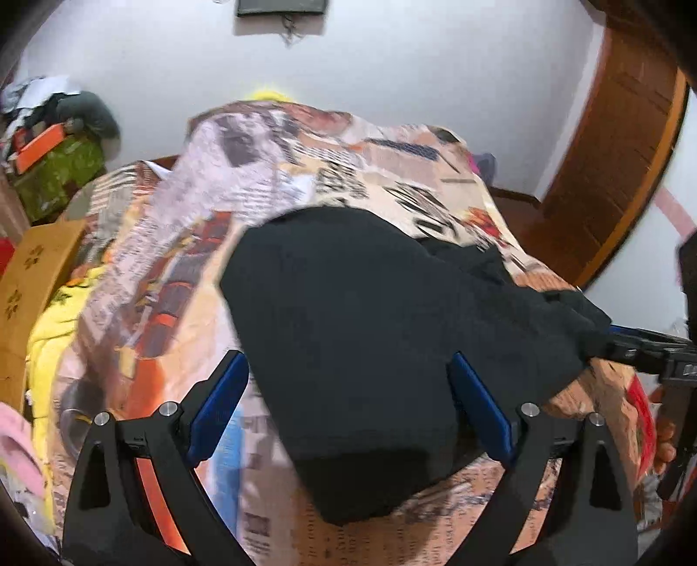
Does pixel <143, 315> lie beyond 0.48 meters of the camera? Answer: no
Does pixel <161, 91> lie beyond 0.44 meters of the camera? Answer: yes
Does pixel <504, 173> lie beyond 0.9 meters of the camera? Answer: yes
